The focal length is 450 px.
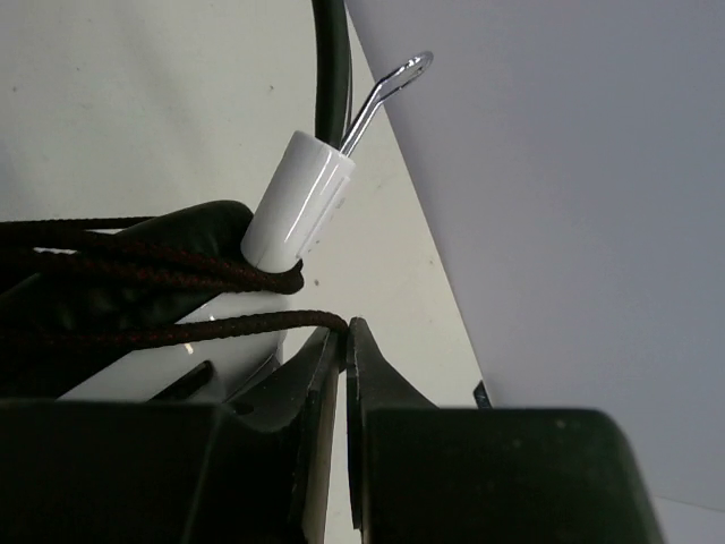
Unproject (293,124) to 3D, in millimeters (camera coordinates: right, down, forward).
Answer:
(-72, -161, 461)

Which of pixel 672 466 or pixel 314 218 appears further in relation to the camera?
pixel 672 466

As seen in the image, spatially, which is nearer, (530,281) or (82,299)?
(82,299)

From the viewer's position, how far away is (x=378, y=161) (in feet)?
1.78

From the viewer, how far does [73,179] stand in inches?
12.62

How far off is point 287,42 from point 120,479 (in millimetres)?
512

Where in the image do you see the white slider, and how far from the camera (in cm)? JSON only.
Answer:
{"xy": [295, 204], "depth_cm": 11.1}

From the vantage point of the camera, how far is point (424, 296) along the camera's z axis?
0.57 meters

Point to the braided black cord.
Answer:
(170, 329)

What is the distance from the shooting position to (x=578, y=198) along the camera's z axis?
484 mm

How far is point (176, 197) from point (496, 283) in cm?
41.2

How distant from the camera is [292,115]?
1.513 feet

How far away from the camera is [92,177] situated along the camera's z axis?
1.080ft

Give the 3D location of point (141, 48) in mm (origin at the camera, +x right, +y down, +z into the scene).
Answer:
(-183, -191, 362)

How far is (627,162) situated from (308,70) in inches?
13.57

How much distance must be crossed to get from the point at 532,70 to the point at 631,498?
1.672 ft

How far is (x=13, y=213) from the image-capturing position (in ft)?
0.97

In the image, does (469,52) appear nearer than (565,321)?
Yes

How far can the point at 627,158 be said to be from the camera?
0.44 metres
